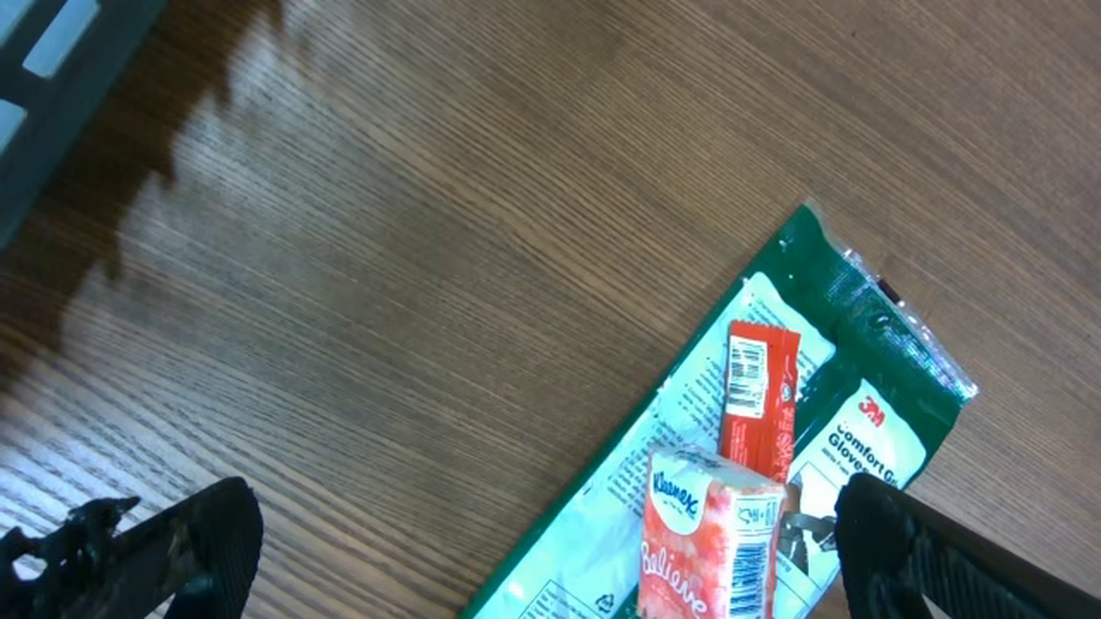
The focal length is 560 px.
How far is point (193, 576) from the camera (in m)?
0.08
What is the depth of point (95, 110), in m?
0.20
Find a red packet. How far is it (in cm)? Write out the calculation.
Position in the image: (762, 375)
Edge pixels: (727, 399), (794, 405)
Apparent span = sqrt((794 - 727)**2 + (405 - 399)**2) = 67 px
Physical span ~ 2.8 cm
Distance = focal length * physical span / apparent span = 560 * 2.8 / 67 = 23.4 cm
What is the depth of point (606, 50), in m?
0.24
